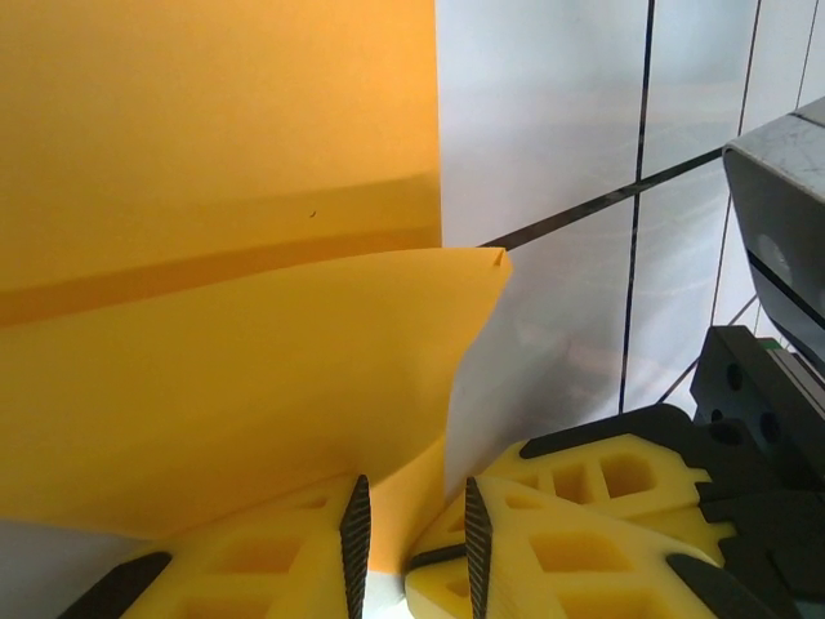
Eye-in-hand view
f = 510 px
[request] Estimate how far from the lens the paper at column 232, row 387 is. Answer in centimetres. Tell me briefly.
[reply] Looks like 6.9 cm.
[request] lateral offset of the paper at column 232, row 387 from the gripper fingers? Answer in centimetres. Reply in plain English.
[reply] For the paper at column 232, row 387: 2.5 cm to the left.
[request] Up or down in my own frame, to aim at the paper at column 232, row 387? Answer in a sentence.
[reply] Shift up, then it points at the paper at column 232, row 387.
